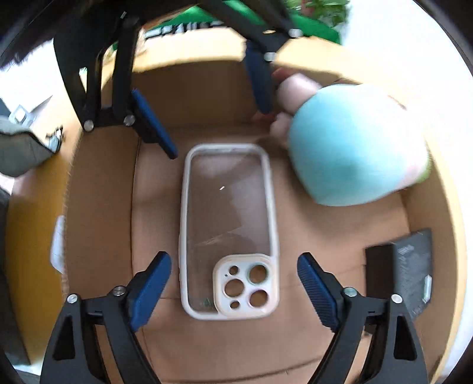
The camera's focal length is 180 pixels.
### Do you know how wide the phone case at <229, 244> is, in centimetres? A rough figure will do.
9

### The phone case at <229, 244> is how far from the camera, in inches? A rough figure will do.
6

